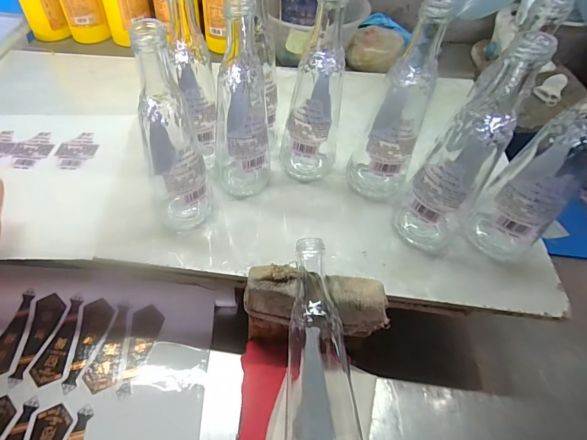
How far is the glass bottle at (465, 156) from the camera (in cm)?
33.4
